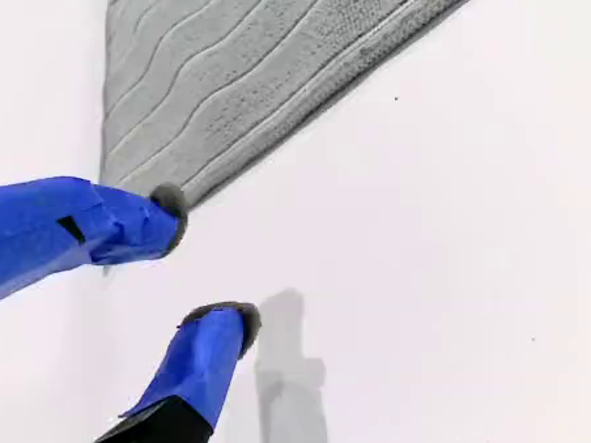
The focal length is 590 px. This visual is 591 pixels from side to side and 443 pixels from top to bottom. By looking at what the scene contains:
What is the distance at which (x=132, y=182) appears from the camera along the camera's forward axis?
11.20 inches

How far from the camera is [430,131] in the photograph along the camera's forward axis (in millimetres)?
159

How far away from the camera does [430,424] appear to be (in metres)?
0.13

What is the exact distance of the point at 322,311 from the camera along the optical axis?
0.548ft

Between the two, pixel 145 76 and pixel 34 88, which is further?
pixel 34 88

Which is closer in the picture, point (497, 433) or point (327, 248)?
point (497, 433)

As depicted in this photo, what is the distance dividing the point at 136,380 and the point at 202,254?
0.06m

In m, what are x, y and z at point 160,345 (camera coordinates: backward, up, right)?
(-0.222, -0.047, -0.052)

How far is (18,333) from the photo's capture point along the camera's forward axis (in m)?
0.33

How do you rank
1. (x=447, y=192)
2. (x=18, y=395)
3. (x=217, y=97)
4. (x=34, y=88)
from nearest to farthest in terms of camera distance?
(x=447, y=192), (x=217, y=97), (x=18, y=395), (x=34, y=88)

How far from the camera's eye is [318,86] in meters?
0.20

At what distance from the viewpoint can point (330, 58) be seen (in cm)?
19.8

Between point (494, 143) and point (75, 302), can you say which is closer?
point (494, 143)

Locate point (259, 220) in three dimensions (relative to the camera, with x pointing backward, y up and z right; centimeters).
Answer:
(-20.2, 0.0, -1.2)

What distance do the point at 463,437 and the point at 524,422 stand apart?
14 mm

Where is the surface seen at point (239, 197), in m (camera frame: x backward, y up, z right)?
(-0.215, 0.009, -0.020)

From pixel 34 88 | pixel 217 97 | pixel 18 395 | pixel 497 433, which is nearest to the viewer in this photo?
pixel 497 433

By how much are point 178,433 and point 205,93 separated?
0.606 feet

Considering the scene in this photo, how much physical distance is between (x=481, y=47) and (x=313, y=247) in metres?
0.07

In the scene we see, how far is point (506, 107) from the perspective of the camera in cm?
14.4

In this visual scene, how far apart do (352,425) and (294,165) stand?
0.09 metres

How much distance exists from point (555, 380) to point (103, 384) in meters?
0.19

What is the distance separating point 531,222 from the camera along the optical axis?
0.427 ft
